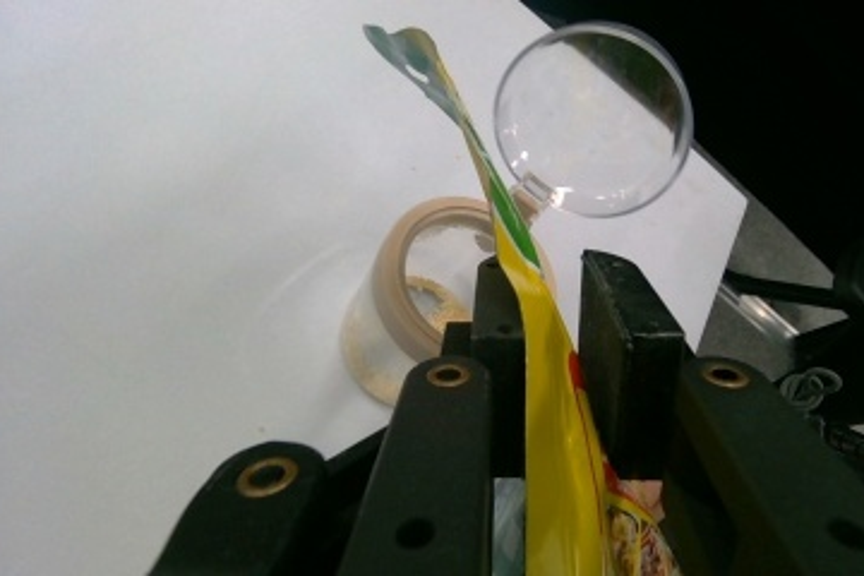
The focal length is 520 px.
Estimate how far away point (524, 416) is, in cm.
8.4
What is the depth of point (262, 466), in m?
0.061
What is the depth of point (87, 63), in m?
0.279
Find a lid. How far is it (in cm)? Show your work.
Pixel: (594, 116)
Opposite edges: (495, 120), (692, 120)
Size in the image = 692 − 495 = 197 px
True size ≈ 7.7 cm
Distance = focal length × true size / size in the image = 520 × 7.7 / 197 = 20.3 cm
